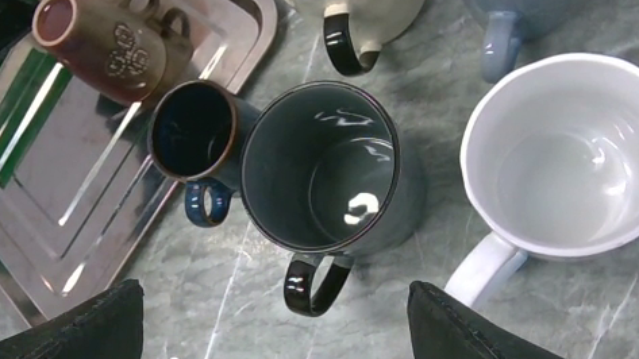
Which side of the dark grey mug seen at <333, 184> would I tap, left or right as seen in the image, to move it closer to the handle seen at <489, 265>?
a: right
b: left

b: left

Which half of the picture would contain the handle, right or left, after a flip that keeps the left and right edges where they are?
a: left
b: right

b: right

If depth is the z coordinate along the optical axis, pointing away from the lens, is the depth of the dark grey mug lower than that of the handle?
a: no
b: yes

a: no

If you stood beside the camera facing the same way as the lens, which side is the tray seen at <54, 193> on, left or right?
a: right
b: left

b: left

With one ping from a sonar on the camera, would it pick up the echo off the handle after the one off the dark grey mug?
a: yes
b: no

b: no

